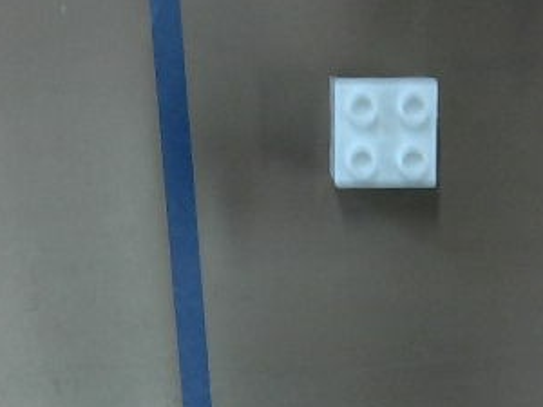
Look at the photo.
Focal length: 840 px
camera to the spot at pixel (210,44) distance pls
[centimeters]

27.8cm

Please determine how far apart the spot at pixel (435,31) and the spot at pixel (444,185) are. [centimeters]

5.2cm

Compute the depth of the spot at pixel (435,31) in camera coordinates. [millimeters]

278mm

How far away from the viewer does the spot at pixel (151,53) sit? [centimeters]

27.8cm

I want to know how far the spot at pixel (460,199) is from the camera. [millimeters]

286mm

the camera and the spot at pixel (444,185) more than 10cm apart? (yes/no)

yes

